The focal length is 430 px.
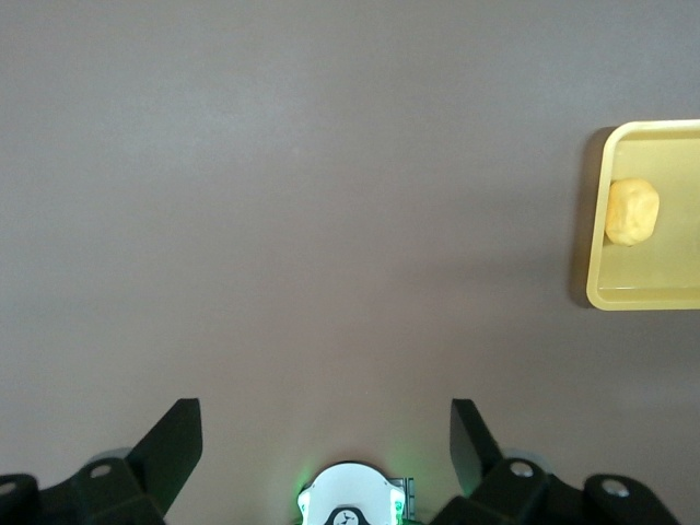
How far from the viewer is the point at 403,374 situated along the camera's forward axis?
2.216ft

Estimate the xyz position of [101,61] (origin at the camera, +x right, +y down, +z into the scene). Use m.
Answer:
(-0.349, -0.284, 0.581)

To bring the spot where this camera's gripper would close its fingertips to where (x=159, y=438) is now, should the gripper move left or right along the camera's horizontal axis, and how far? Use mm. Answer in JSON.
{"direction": "left", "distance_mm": 46}

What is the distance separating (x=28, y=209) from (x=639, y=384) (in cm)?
98.1

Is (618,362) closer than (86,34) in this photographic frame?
No

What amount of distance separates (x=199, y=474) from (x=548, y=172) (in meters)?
0.757

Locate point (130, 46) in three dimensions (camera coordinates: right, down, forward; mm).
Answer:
(-304, -302, 574)

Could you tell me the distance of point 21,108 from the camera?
0.604m

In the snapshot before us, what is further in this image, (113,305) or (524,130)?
(113,305)

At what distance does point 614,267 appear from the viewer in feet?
2.020

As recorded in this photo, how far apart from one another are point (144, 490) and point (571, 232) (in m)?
0.625

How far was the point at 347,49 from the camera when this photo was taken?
561 mm

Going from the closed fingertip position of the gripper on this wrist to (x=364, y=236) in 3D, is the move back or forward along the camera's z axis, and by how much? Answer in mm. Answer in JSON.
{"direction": "forward", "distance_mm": 459}

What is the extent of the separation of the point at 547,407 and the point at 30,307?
0.852 metres

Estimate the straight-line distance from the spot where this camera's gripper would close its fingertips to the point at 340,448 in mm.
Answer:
605

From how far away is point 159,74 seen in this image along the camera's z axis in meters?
0.582

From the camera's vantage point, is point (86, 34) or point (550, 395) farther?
point (550, 395)

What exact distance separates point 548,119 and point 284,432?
62.9 centimetres

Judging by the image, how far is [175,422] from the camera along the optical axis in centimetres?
13.2

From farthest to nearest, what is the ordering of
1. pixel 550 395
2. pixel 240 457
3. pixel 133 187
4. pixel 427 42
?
pixel 240 457 → pixel 550 395 → pixel 133 187 → pixel 427 42

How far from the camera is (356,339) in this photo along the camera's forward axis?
66.5 centimetres

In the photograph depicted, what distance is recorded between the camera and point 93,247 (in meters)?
0.652

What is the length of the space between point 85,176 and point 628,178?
30.75 inches

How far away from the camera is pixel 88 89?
592 millimetres

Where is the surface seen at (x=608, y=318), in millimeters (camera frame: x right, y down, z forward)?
(384, 78, 633)

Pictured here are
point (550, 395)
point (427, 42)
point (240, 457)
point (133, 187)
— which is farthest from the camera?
point (240, 457)

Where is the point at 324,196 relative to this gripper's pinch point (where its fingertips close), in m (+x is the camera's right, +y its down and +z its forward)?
(-0.032, -0.164, 0.448)
